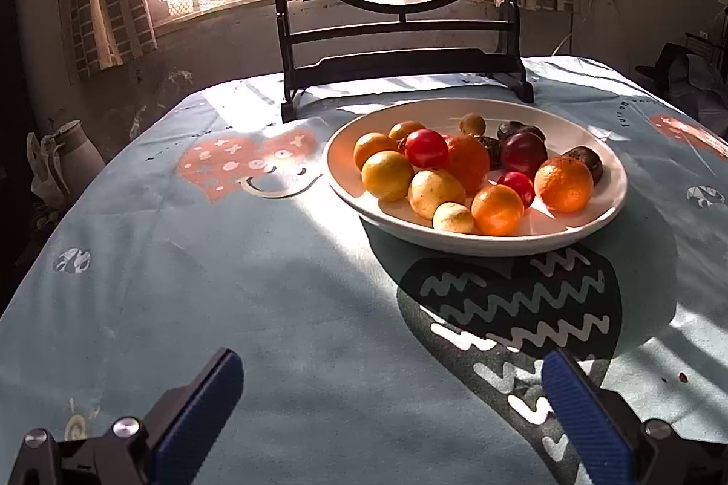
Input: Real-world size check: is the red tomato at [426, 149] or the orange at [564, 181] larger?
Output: the orange
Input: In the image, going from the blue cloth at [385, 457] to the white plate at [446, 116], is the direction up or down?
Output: up
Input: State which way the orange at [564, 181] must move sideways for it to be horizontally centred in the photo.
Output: left
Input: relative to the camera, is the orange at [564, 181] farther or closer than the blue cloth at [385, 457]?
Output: farther
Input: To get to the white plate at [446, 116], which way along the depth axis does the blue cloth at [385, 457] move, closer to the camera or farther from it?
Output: farther
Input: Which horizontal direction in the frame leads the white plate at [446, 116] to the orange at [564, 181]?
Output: right
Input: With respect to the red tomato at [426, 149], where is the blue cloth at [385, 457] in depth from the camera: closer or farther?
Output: closer
